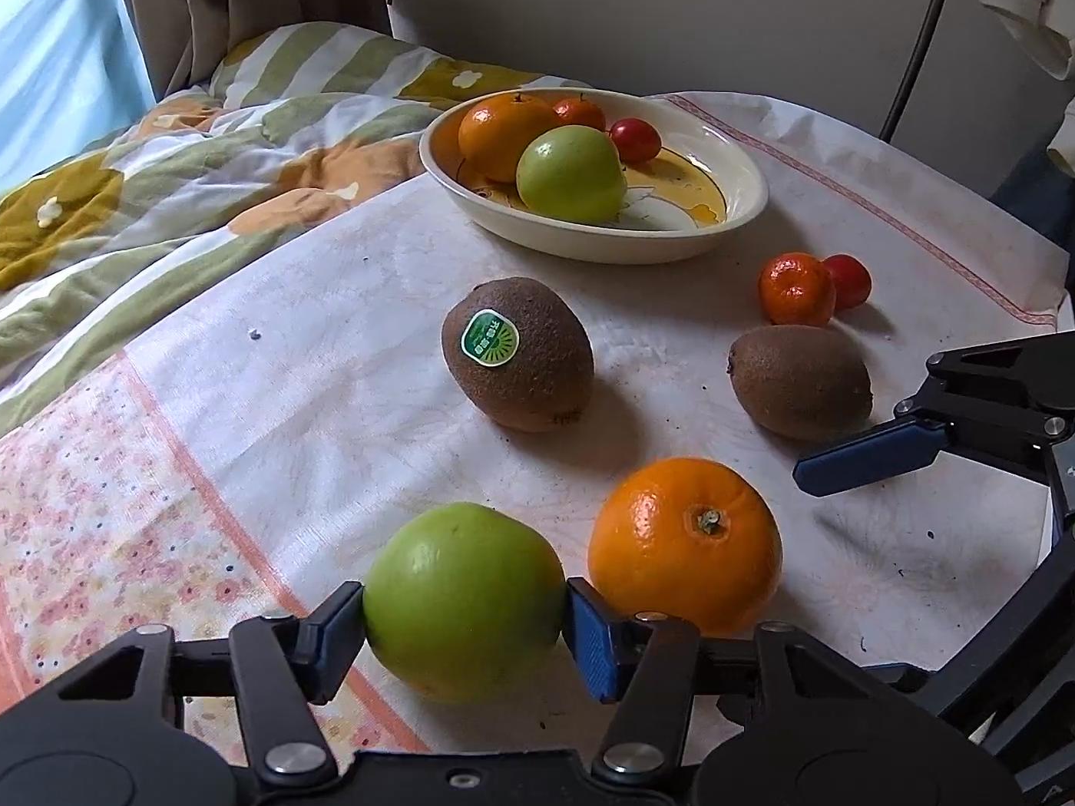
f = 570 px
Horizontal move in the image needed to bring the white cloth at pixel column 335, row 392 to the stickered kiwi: right.
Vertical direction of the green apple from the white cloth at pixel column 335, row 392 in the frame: down
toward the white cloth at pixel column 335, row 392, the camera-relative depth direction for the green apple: farther
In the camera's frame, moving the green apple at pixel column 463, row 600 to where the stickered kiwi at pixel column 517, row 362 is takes 1.8 centimetres right, 6.3 centimetres up and 6.4 centimetres forward.
